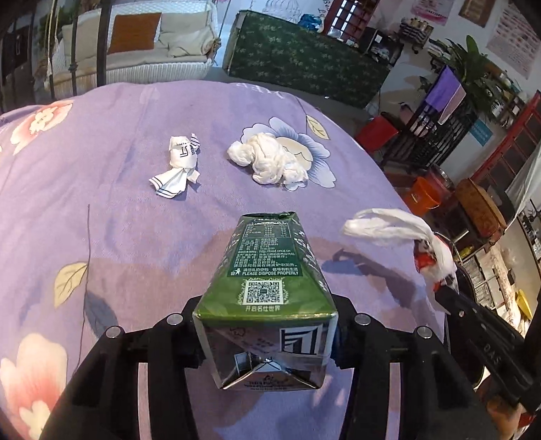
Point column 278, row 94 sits 39 cm from the camera.
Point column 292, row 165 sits 27 cm from the camera.
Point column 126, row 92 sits 26 cm from the camera.
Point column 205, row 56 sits 98 cm from the camera.
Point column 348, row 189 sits 31 cm from the camera.
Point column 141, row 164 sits 21 cm from the camera.
